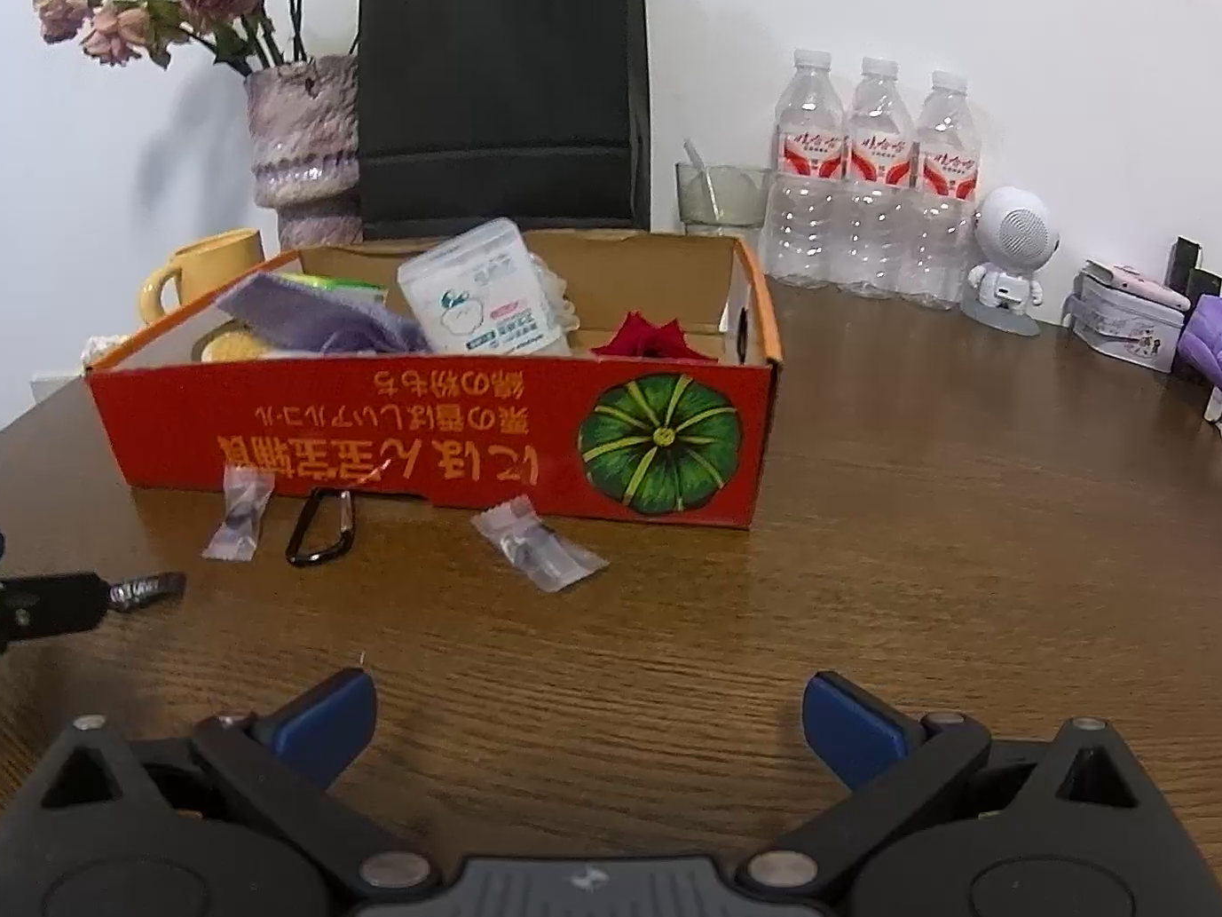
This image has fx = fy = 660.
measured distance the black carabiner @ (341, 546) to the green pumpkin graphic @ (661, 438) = 0.132 m
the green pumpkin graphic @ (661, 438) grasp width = 0.057 m
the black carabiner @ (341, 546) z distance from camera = 0.250 m
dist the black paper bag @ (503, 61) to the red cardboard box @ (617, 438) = 0.412 m
